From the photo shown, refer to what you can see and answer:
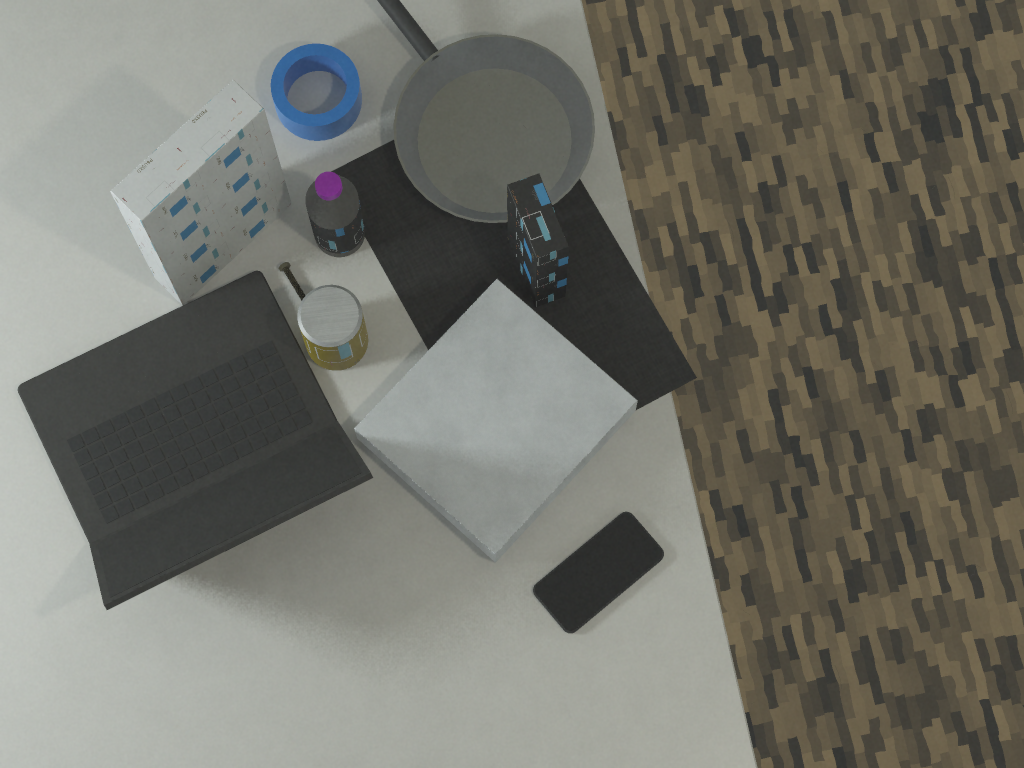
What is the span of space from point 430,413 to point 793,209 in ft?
3.88

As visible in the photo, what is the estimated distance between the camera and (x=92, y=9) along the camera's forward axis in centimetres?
274.8

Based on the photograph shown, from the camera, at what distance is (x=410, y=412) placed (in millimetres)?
2561

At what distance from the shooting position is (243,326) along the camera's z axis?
2.63 m

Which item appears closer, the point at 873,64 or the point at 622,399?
the point at 622,399

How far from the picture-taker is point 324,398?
260.8cm

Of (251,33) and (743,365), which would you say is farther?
(743,365)

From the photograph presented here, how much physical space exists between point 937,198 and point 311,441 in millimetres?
1397

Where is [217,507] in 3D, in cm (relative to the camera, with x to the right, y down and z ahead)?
(-33.0, 13.8, 250.4)

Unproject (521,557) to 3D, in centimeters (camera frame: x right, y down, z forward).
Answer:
(1.1, 20.0, 257.1)

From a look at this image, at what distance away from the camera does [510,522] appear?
252.7cm

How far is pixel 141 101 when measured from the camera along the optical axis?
271.6 centimetres

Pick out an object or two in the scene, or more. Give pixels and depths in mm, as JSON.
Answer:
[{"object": "pan", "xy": [488, 120], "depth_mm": 2703}]

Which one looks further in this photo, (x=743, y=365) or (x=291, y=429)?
(x=743, y=365)

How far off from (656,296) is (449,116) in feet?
2.94

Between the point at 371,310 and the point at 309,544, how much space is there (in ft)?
0.95

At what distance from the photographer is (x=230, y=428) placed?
259.8cm

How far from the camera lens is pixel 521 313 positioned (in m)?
2.59
